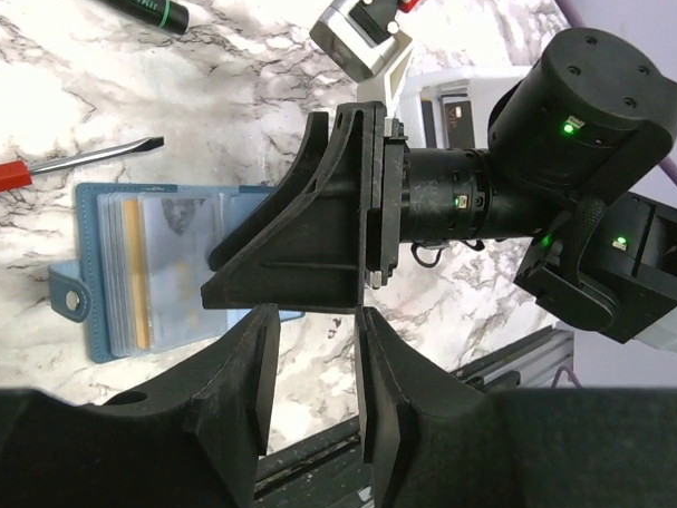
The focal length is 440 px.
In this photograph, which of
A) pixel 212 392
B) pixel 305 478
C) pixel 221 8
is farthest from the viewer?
pixel 305 478

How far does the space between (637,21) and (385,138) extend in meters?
0.677

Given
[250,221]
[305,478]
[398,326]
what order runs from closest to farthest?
[250,221]
[305,478]
[398,326]

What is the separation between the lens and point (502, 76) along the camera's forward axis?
40.0cm

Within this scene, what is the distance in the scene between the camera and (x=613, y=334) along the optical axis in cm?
25.8

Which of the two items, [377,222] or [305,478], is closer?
[377,222]

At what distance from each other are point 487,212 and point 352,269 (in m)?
0.086

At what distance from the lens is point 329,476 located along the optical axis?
387 millimetres

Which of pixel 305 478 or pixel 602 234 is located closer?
pixel 602 234

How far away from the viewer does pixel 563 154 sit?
0.662 feet

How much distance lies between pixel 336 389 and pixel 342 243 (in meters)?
0.213

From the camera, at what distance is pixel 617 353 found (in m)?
0.716

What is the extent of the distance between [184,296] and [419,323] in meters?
0.274

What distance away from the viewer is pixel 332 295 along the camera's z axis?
0.220 meters

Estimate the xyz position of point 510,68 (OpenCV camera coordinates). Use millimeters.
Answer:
(161, -174, 411)

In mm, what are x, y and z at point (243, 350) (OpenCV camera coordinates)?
(-22, 22, 99)

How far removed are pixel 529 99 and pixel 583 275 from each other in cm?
10.2

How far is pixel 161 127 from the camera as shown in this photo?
271 mm

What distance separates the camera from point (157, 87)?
26.9 cm

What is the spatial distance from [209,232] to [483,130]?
0.352 meters

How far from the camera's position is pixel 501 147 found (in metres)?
0.223

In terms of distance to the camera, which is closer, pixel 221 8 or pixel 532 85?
pixel 532 85

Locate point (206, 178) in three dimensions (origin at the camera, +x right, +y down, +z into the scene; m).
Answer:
(-0.089, -0.051, 0.294)
